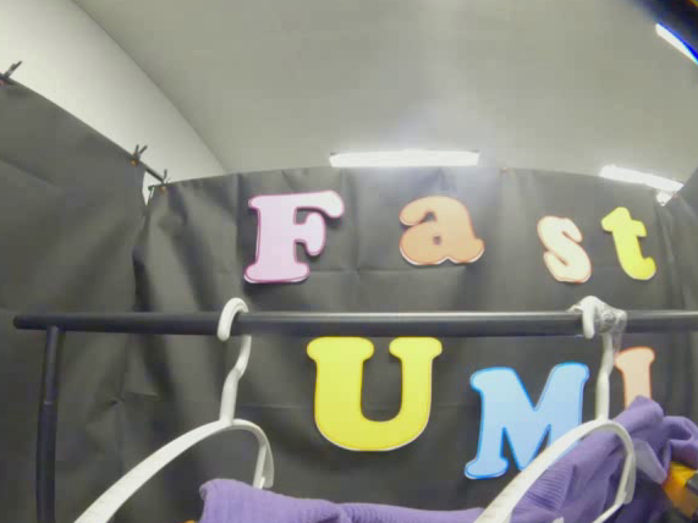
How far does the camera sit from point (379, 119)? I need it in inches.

around 104.2in

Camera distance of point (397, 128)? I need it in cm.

around 276.8cm

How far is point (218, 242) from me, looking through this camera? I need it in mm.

around 1114mm

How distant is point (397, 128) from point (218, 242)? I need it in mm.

around 2115mm

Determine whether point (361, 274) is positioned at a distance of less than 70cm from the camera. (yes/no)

no

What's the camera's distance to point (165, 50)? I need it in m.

around 1.739m

